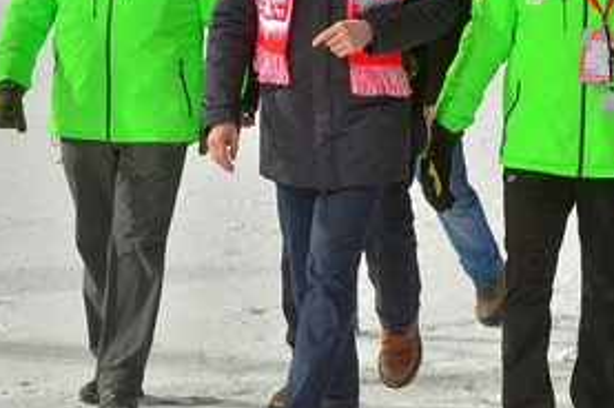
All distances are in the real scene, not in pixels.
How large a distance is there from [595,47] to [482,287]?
1927mm

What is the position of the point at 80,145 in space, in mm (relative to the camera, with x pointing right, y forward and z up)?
(-592, 6518, 154)

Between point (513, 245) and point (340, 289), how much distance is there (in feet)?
1.42

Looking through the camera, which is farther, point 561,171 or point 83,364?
point 83,364

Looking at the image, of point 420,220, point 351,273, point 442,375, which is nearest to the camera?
point 351,273

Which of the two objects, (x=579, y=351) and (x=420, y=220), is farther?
(x=420, y=220)

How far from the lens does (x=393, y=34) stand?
5.62 m

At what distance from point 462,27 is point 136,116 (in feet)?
3.09

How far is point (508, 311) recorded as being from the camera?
19.1 ft

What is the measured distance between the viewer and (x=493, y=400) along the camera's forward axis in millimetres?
6578

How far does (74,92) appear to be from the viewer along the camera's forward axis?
6.45 meters

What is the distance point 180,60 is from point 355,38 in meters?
1.00

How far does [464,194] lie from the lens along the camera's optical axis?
736 centimetres

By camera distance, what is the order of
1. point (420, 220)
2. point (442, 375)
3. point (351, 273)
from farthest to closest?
1. point (420, 220)
2. point (442, 375)
3. point (351, 273)

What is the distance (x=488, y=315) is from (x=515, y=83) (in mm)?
1802

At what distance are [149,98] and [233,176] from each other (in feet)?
14.2

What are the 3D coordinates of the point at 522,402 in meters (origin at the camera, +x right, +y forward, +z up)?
(0.50, 5.77, -0.46)

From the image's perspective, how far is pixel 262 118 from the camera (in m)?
5.81

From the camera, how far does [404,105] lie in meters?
5.78

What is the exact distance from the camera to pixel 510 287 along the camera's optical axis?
582cm

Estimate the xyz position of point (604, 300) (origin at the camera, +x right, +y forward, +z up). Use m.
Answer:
(0.72, 6.00, -0.23)

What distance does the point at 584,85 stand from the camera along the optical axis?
5.77 m

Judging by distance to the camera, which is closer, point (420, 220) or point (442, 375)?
point (442, 375)
